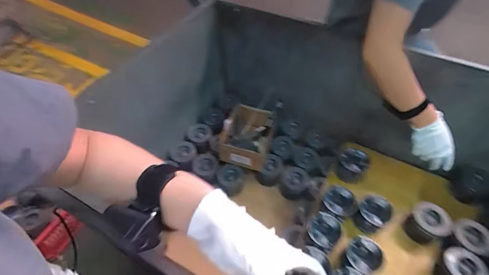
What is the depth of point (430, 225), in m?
0.74
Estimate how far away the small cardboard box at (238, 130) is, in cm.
99.0
